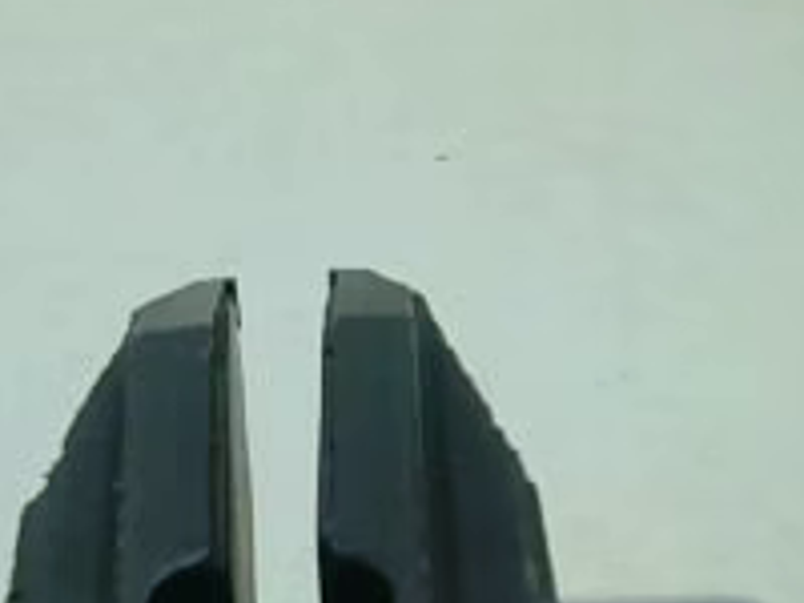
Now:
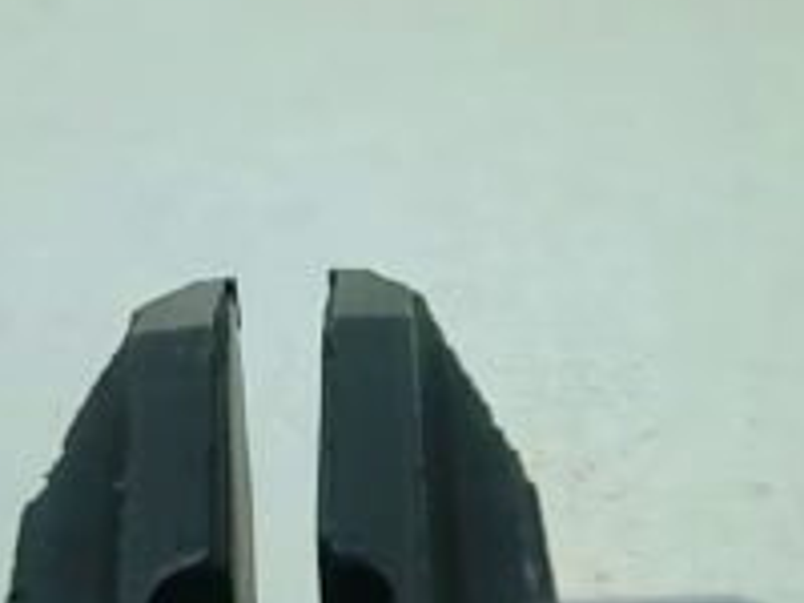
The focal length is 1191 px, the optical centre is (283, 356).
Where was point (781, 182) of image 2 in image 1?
[659, 379]
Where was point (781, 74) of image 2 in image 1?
[673, 266]
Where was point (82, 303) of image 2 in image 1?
out of view
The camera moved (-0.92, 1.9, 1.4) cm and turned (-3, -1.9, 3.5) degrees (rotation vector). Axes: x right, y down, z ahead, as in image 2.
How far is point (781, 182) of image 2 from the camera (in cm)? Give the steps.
In image 1: (659, 379)
Lens distortion: small
With the camera's turn undone = (659, 379) rotated by (3, 1.9, -3.5) degrees = (702, 292)
Parallax in y = 292 - 182 = 110 px
Pixels from centre = 292 - 356 = -64 px
Depth = (focal length × move down - pixels from centre × move ahead) / parallax = (1191 × 1.9 - (-64) × 1.4) / 110 = (2262.9 - (-89.6)) / 110 = 2352.5 / 110 = 21.4 cm
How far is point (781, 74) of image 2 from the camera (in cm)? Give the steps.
In image 1: (673, 266)
Lens distortion: small
With the camera's turn undone = (673, 266) rotated by (3, 1.9, -3.5) degrees = (711, 176)
Parallax in y = 176 - 74 = 102 px
Pixels from centre = 176 - 356 = -180 px
Depth = (focal length × move down - pixels from centre × move ahead) / parallax = (1191 × 1.9 - (-180) × 1.4) / 102 = (2262.9 - (-252)) / 102 = 2514.9 / 102 = 24.7 cm
